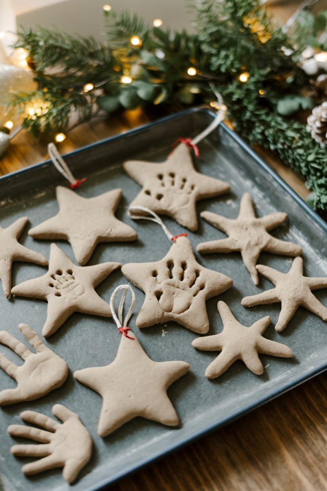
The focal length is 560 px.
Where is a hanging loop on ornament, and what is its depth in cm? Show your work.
Location: (215, 121)
Edges: (196, 155), (222, 97)
Apparent size = sqrt((222 - 196)^2 + (155 - 97)^2) = 64 px
Actual size ≈ 6.4 cm
Distance from the camera = focal length * actual size / apparent size = 560 * 6.4 / 64 = 56.0 cm
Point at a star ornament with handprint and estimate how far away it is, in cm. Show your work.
Location: (176, 287)
Edges: (122, 273), (229, 287)
Apparent size = sqrt((229 - 122)^2 + (287 - 273)^2) = 108 px
Actual size ≈ 9.2 cm
Distance from the camera = focal length * actual size / apparent size = 560 * 9.2 / 108 = 47.7 cm
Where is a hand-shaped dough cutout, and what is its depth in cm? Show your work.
Location: (54, 442)
Edges: (8, 427), (90, 454)
Apparent size = sqrt((90 - 8)^2 + (454 - 427)^2) = 86 px
Actual size ≈ 6.3 cm
Distance from the camera = focal length * actual size / apparent size = 560 * 6.3 / 86 = 41.0 cm
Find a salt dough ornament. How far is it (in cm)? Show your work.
Location: (132, 382)
Edges: (119, 286), (138, 414)
Apparent size = sqrt((138 - 119)^2 + (414 - 286)^2) = 129 px
Actual size ≈ 9.9 cm
Distance from the camera = focal length * actual size / apparent size = 560 * 9.9 / 129 = 43.0 cm
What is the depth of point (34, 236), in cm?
50.3
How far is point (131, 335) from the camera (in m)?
0.452
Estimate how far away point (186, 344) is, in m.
0.458
